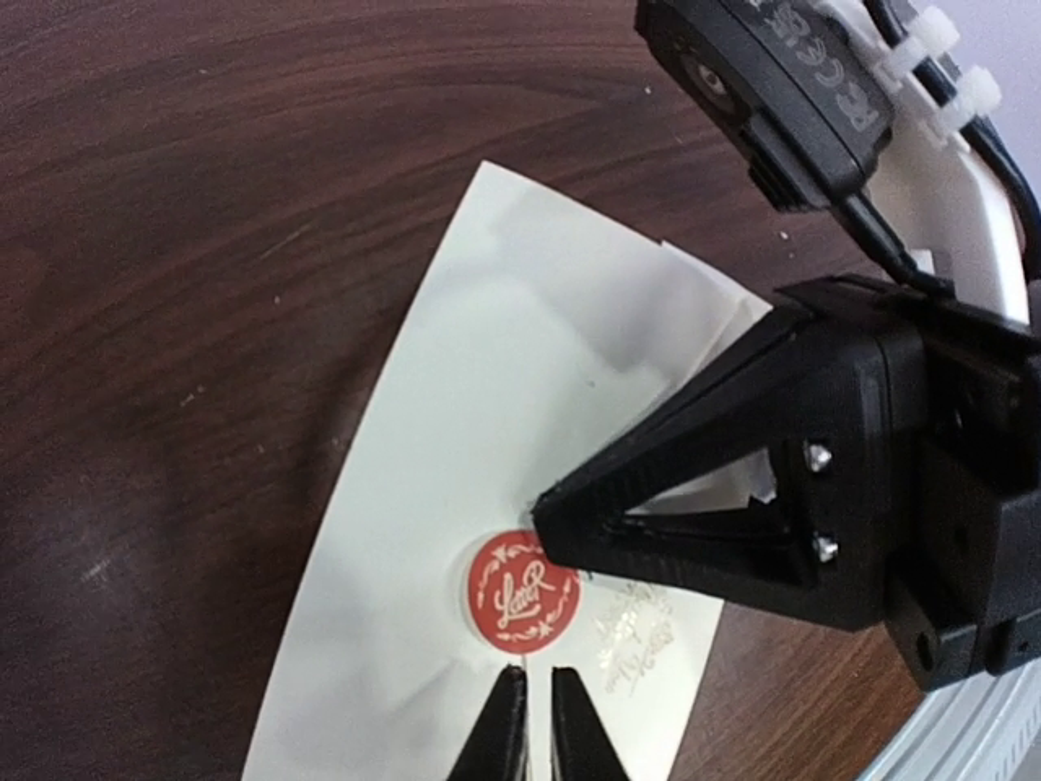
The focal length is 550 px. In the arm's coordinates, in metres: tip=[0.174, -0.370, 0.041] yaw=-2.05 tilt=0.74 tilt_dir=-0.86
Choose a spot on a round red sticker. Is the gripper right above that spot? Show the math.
Round red sticker: pixel (522, 594)
Going straight down, the gripper lands at: (497, 658)
Offset right in the picture ≈ 0.006 m
Offset up in the picture ≈ 0.016 m
Picture right, in the arm's axes = (cos(yaw), sin(yaw)) = (cos(-2.05), sin(-2.05)) = (-0.461, -0.887)
Picture up, in the arm's axes = (-sin(yaw), cos(yaw)) = (0.887, -0.461)
Move = offset right · picture right + offset up · picture up = 0.006 · (-0.461, -0.887) + 0.016 · (0.887, -0.461) = (0.011, -0.013) m
New position = tip + move = (0.174, -0.370) + (0.011, -0.013) = (0.185, -0.383) m
Length of the move = √(0.011² + (-0.013)²) = 0.017 m
Lined up (within 0.02 m)? 0.017 < 0.02, so yes
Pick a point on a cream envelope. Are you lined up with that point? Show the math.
Cream envelope: pixel (555, 324)
Going straight down, the gripper lands at: (497, 658)
Offset right in the picture ≈ 0.014 m
Offset up in the picture ≈ 0.086 m
Picture right, in the arm's axes = (cos(yaw), sin(yaw)) = (cos(-2.05), sin(-2.05)) = (-0.461, -0.887)
Picture up, in the arm's axes = (-sin(yaw), cos(yaw)) = (0.887, -0.461)
Move = offset right · picture right + offset up · picture up = 0.014 · (-0.461, -0.887) + 0.086 · (0.887, -0.461) = (0.070, -0.052) m
New position = tip + move = (0.174, -0.370) + (0.070, -0.052) = (0.244, -0.422) m
Length of the move = √(0.070² + (-0.052)²) = 0.087 m
Lined up (within 0.02 m)? 0.087 ≥ 0.02, so no
